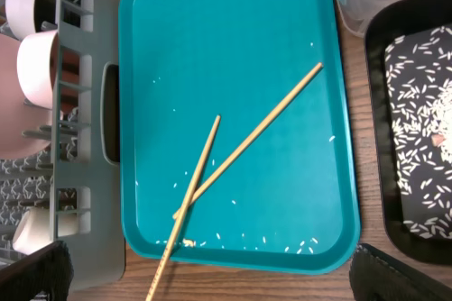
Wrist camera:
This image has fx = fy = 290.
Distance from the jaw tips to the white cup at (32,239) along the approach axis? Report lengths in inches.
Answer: approx. 8 in
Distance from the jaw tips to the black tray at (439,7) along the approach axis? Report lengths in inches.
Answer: approx. 6 in
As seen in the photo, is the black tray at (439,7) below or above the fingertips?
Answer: above
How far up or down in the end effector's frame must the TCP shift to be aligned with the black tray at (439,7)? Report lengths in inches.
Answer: 3 in up
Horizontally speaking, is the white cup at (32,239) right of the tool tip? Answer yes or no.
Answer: no
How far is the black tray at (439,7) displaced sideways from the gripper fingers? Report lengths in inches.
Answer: 7 in to the right
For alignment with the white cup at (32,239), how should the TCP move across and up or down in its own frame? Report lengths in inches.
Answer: 9 in to the left and 7 in down
